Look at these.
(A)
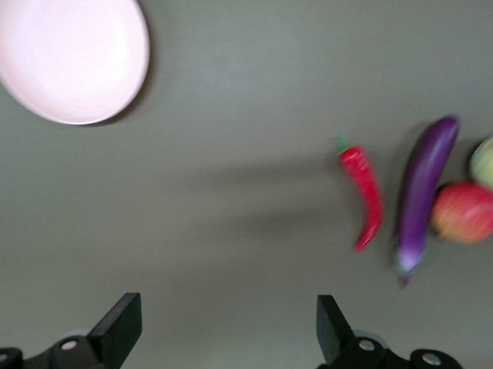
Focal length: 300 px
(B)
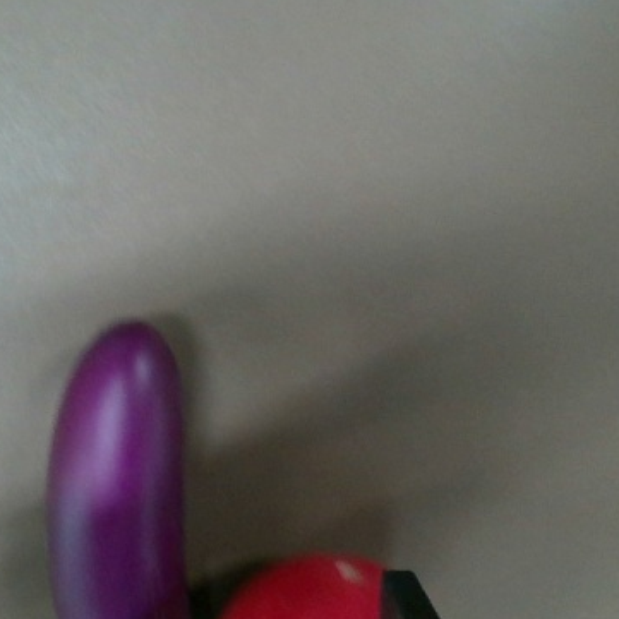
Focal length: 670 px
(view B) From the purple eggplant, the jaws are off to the right as seen in the photo.
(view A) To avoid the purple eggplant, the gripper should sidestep left.
